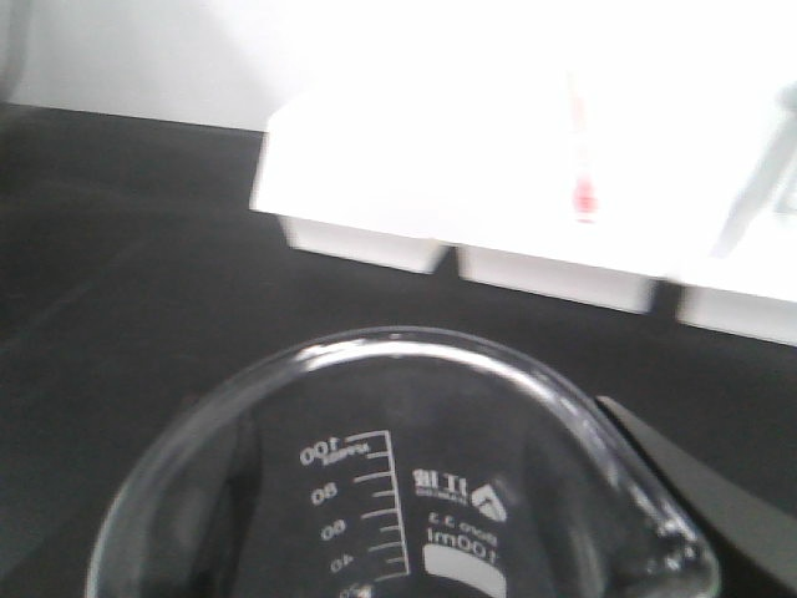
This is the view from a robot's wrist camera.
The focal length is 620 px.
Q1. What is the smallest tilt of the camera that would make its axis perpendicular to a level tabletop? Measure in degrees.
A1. approx. 51°

